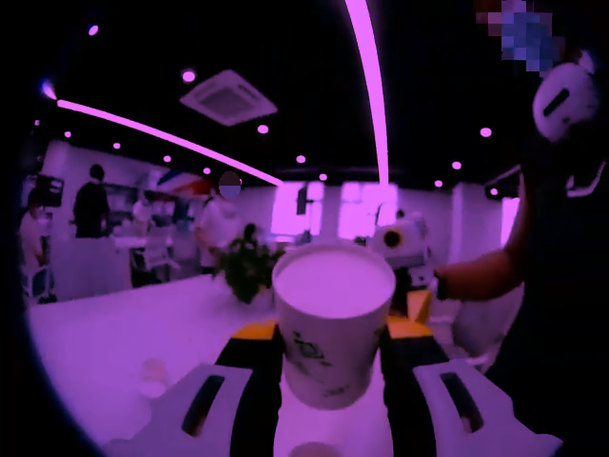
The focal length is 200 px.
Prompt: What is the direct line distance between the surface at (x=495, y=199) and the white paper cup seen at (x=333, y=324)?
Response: approximately 577 cm

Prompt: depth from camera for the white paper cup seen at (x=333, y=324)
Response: approximately 7 cm

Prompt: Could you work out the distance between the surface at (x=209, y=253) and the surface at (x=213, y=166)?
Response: approximately 494 cm

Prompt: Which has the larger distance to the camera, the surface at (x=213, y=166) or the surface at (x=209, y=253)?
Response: the surface at (x=213, y=166)

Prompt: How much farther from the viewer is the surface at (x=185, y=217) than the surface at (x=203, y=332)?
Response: approximately 297 cm

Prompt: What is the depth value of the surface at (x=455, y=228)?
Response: approximately 435 cm

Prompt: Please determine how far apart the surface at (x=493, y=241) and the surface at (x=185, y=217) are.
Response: approximately 709 cm

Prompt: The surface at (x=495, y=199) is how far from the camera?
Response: approximately 373 cm

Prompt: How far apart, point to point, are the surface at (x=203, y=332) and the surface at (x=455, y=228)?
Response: approximately 533 cm

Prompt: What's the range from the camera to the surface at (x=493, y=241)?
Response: approximately 371 cm

